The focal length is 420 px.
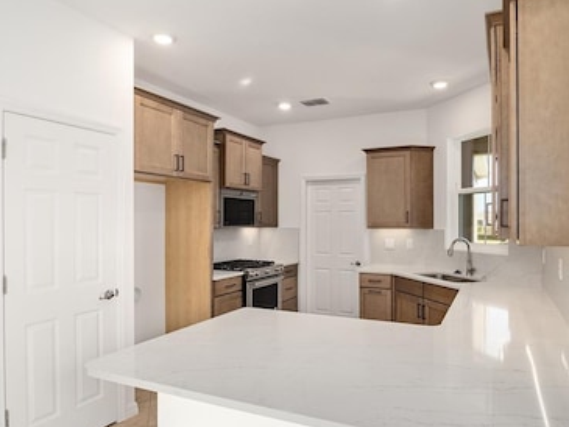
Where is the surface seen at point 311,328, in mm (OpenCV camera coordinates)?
(135, 555, 2025)

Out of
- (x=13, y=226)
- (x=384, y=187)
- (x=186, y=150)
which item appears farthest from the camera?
(x=384, y=187)

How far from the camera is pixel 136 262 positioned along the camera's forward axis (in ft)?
13.1

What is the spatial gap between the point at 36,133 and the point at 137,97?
3.17 ft

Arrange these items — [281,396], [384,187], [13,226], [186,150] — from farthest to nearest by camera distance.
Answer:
[384,187]
[186,150]
[13,226]
[281,396]

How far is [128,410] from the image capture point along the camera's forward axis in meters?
3.08

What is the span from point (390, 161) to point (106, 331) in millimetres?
3387

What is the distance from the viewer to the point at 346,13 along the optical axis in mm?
2678

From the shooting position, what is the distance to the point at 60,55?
2.69 meters

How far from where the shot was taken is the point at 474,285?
3439 millimetres

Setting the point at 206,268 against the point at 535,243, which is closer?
the point at 535,243

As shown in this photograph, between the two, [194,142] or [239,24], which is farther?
[194,142]

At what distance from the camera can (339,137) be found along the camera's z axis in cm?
544

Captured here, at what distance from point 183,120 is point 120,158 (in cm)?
86

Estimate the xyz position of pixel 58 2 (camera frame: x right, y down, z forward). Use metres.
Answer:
(-1.31, -1.24, 2.68)

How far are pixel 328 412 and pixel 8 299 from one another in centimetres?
203

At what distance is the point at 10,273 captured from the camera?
242 centimetres

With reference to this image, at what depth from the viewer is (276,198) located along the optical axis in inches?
229

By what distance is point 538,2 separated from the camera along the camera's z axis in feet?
4.36

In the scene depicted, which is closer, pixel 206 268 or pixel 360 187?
pixel 206 268

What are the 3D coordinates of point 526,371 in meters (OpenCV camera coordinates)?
(0.85, 0.56, 1.40)

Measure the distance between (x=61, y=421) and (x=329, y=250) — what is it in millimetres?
3566

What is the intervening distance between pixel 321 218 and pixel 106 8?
351 centimetres
